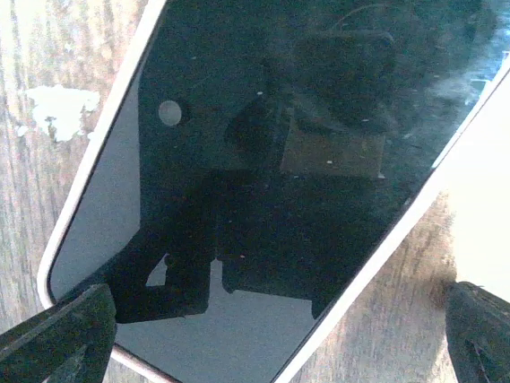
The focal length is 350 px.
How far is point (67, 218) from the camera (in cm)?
9.3
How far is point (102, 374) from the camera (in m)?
0.09
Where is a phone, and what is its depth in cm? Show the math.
Pixel: (293, 98)
Endpoints: (130, 49), (413, 224)
Span in pixels = sqrt((413 - 130)^2 + (224 - 49)^2) = 333 px
Actual span ≈ 7.8 cm
Distance from the camera = focal length * actual span / span in pixels = 350 * 7.8 / 333 = 8.2 cm
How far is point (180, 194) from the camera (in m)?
0.09
